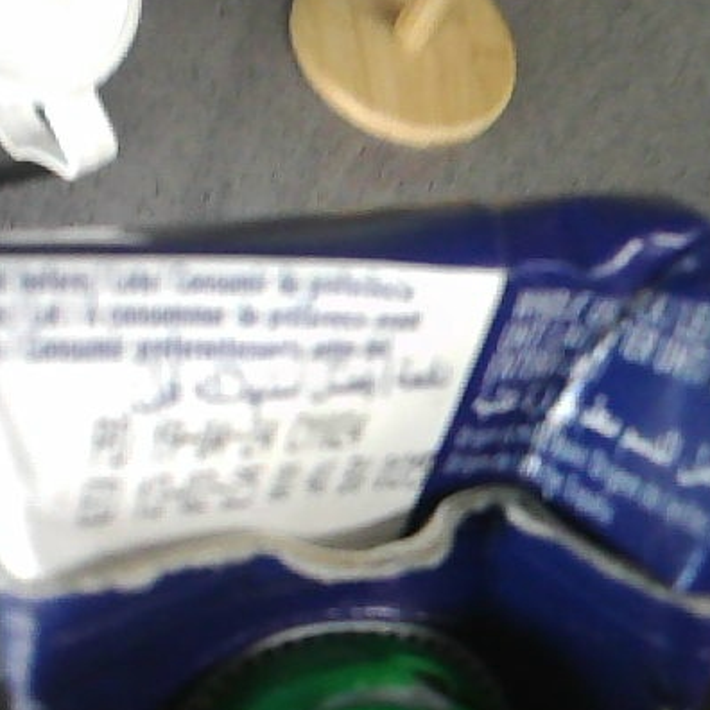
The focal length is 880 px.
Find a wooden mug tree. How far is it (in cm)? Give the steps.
Position in the image: (411, 56)
Opposite edges: (298, 61), (515, 61)
Apparent span = 515 − 298 = 217 px
Actual span ≈ 12.6 cm
Depth = focal length × actual span ÷ apparent span = 880 × 12.6 ÷ 217 = 51.1 cm
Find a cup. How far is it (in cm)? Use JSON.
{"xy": [24, 47], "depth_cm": 27.1}
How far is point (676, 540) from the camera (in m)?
0.070
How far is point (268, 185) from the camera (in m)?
0.439
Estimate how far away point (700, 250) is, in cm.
7.0
